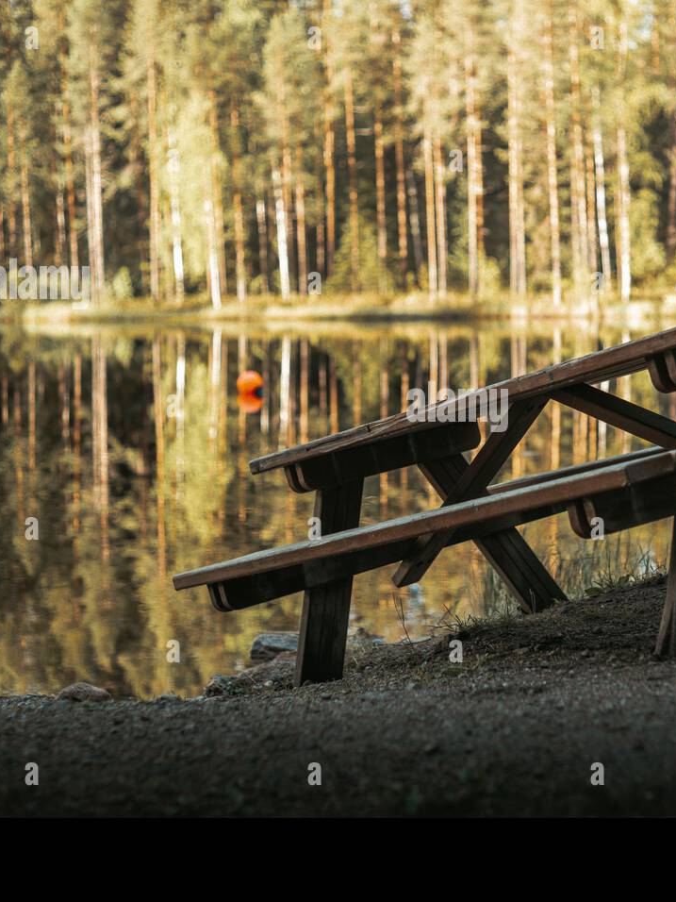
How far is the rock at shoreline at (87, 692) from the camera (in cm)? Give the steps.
Edges: (57, 695), (112, 696)
True size ≈ 37.7 cm
Size in the image = sqrt((112 - 57)^2 + (696 - 695)^2) = 55 px
Focal length ≈ 1290 px
Distance = focal length * true size / size in the image = 1290 * 37.7 / 55 = 884.2 cm
